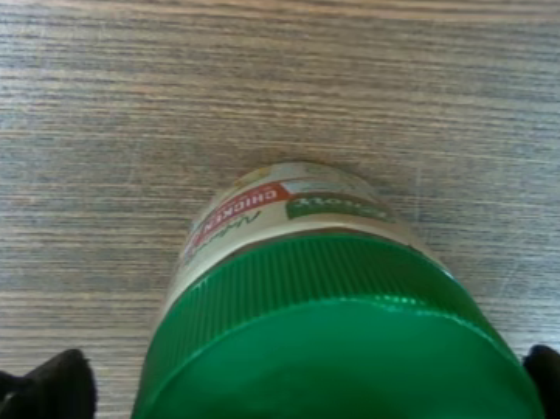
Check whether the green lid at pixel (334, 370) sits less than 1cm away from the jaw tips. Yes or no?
no

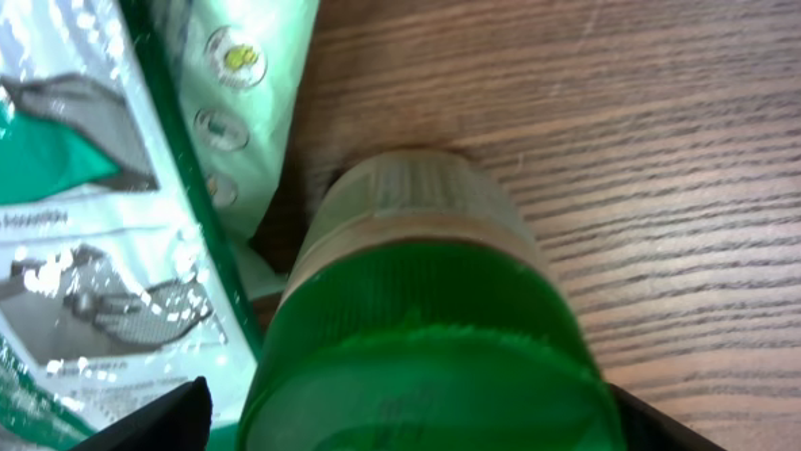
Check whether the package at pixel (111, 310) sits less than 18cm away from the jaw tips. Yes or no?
yes

